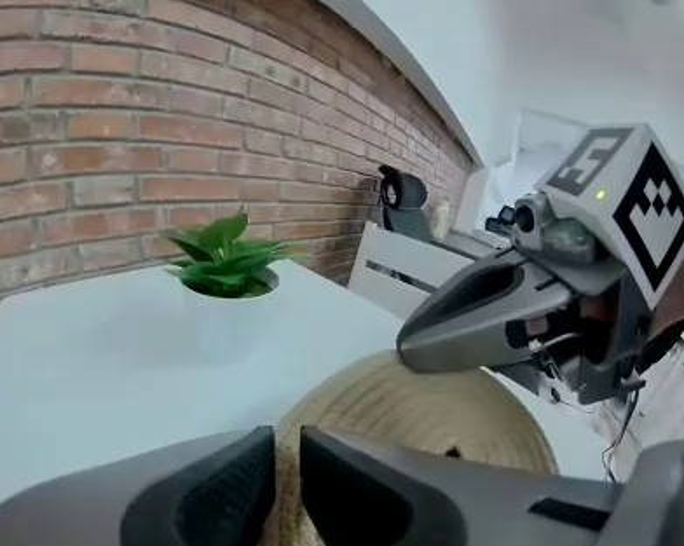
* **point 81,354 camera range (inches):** 8.0
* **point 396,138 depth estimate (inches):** 44.8
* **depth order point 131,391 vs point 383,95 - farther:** point 383,95
